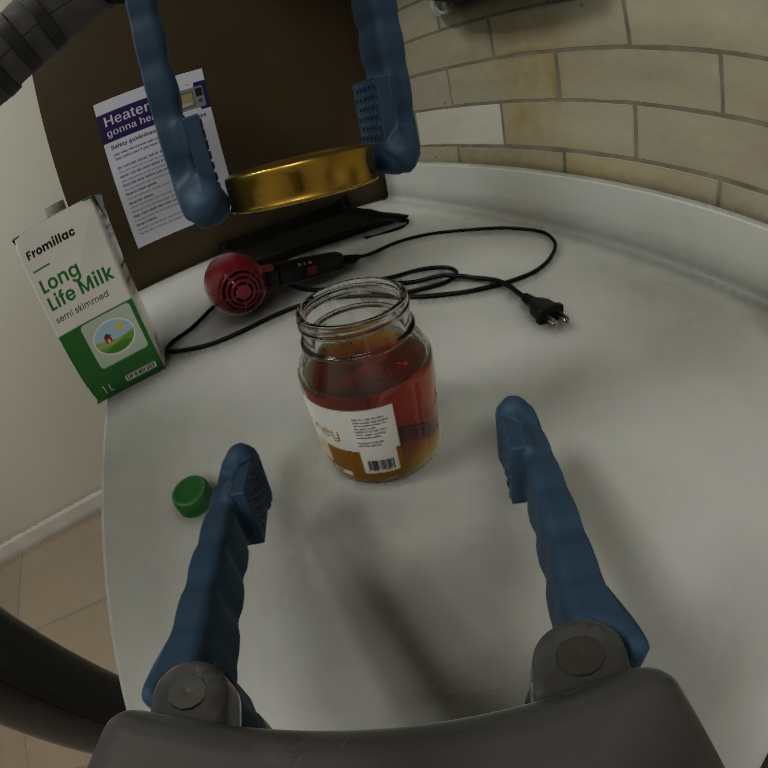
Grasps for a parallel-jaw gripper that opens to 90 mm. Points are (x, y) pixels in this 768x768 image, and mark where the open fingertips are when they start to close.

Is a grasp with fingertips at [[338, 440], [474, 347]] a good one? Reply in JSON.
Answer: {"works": false, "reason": "slips"}

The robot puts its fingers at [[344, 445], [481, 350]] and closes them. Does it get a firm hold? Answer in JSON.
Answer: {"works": false, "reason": "misses"}

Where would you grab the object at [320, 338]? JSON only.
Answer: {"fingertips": [[289, 406], [421, 320]]}

